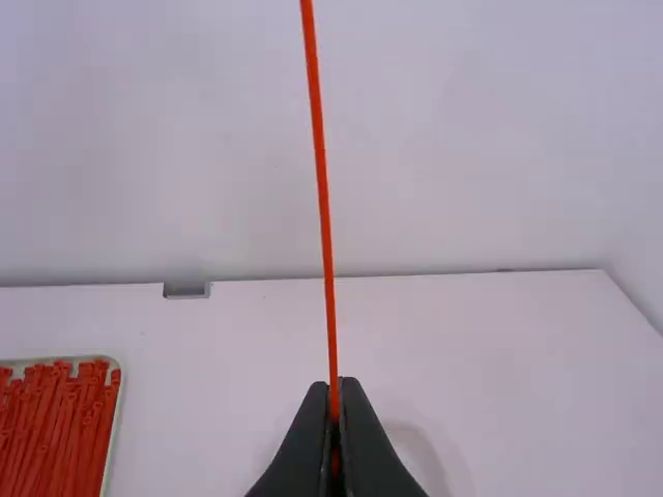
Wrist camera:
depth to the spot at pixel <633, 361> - 66.1 centimetres
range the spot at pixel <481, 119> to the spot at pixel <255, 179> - 30.7 centimetres
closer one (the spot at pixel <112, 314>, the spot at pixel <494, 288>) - the spot at pixel <112, 314>
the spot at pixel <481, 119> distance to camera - 53.3 centimetres
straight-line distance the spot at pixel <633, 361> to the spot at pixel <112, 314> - 80.6 centimetres
